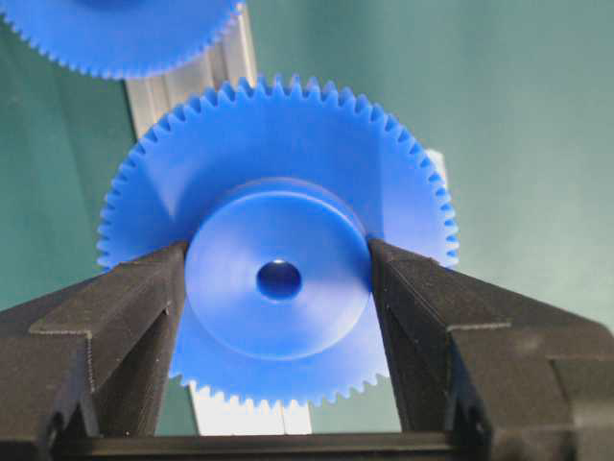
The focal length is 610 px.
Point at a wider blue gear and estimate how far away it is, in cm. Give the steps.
Position in the image: (278, 178)
Edge pixels: (192, 99), (374, 380)
Apparent span = √((374 - 192)² + (380 - 99)²) = 335 px
Actual span ≈ 9.2 cm
Depth = focal length · actual span / apparent span = 610 · 9.2 / 335 = 16.8 cm
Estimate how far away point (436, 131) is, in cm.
32.6
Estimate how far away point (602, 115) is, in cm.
32.1
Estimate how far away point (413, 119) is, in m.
0.324
